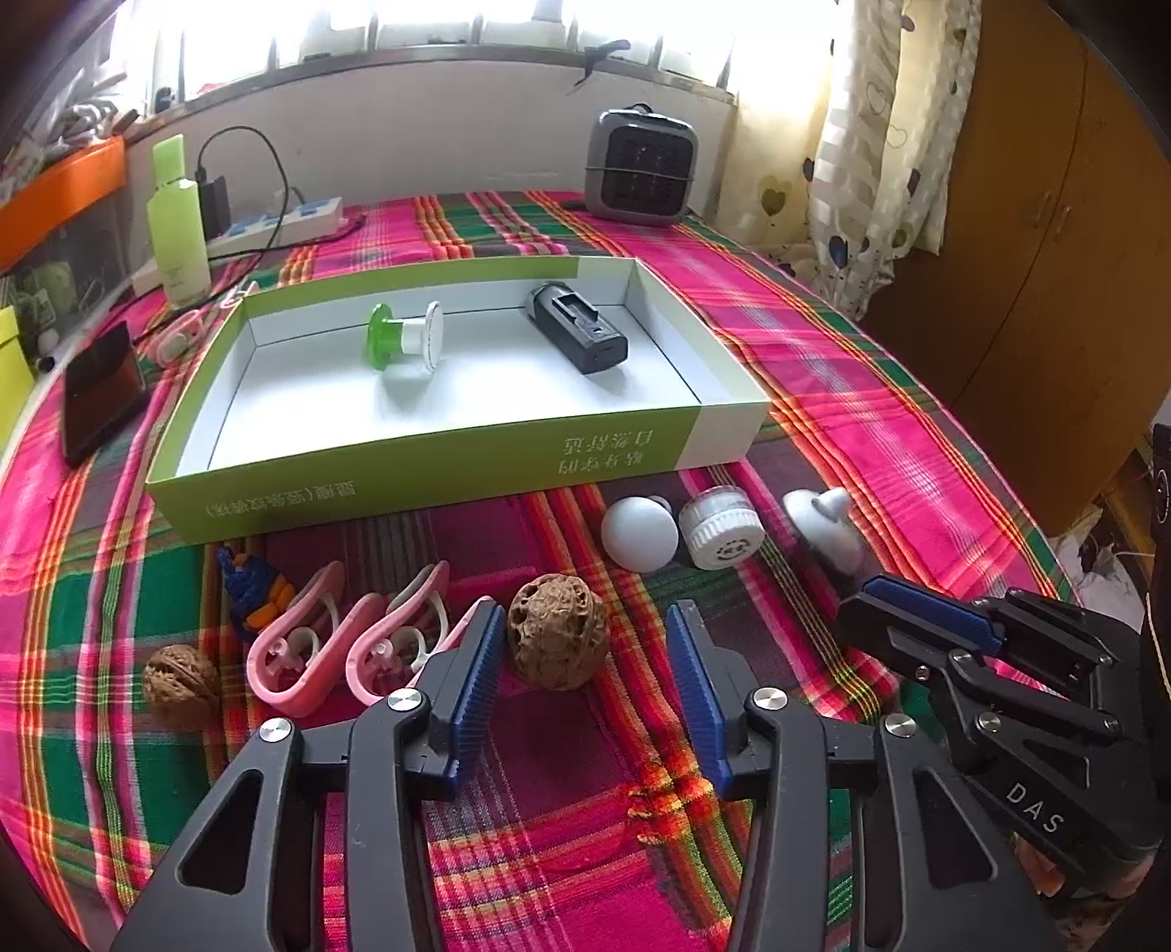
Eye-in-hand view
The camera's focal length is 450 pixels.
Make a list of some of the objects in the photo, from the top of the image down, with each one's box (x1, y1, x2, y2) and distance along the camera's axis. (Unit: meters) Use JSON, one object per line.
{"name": "black portable heater", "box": [585, 103, 697, 226], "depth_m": 0.369}
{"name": "green and white box", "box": [147, 256, 768, 543], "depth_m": 0.170}
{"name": "black plastic device", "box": [525, 282, 629, 374], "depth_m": 0.207}
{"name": "white suction hook", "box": [782, 486, 864, 576], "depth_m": 0.147}
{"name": "white ball", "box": [601, 497, 679, 573], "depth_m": 0.139}
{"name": "blue and orange toy", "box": [217, 546, 296, 642], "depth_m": 0.105}
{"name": "pink clip", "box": [345, 561, 449, 706], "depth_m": 0.105}
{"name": "pink clip", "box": [246, 561, 387, 718], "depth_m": 0.100}
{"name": "brown walnut", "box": [508, 573, 609, 690], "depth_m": 0.109}

